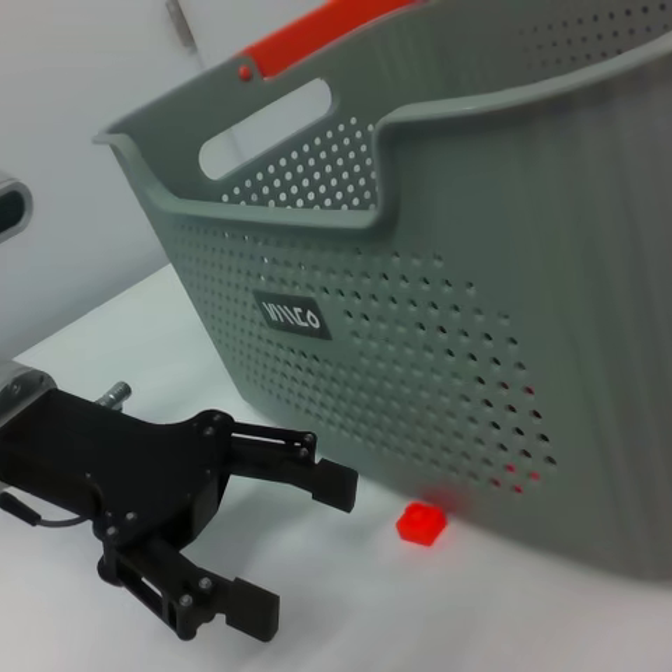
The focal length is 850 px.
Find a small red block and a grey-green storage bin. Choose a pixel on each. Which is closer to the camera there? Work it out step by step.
Small red block: at (423, 521), depth ≈ 38.7 cm
Grey-green storage bin: at (482, 357), depth ≈ 30.0 cm
Comparison: 30.0 < 38.7
Answer: grey-green storage bin
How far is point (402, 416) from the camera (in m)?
0.363
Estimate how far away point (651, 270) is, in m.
0.242
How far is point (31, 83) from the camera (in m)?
0.820
